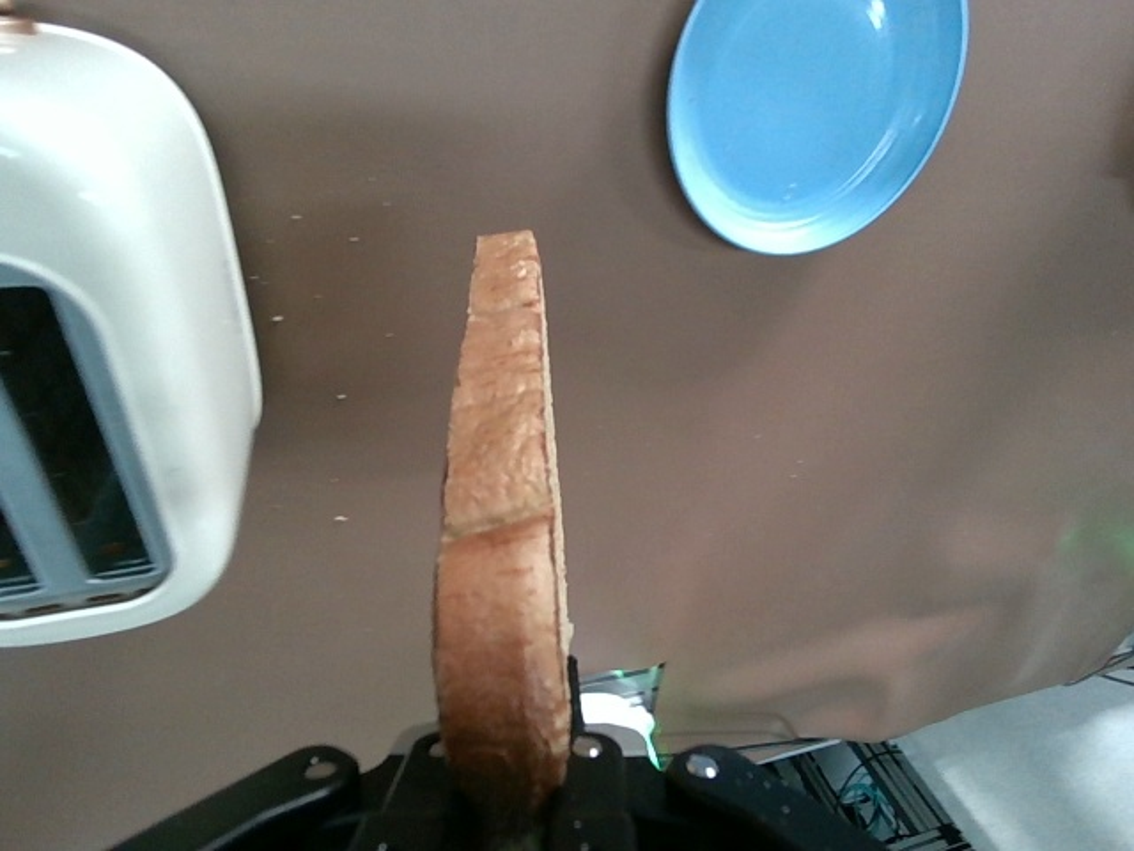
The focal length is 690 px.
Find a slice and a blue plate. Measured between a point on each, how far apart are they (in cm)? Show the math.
Slice: pixel (502, 630), depth ≈ 9.8 cm
Blue plate: pixel (812, 105), depth ≈ 43.2 cm
Offset in the image plane ≈ 28.6 cm
Depth offset = 43.2 - 9.8 = 33.4 cm
Total distance = sqrt(offset in the image plane^2 + depth offset^2) = sqrt(28.6^2 + 33.4^2) = 44.0 cm
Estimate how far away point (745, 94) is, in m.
0.415
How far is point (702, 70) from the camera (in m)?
0.394
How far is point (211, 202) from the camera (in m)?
0.334
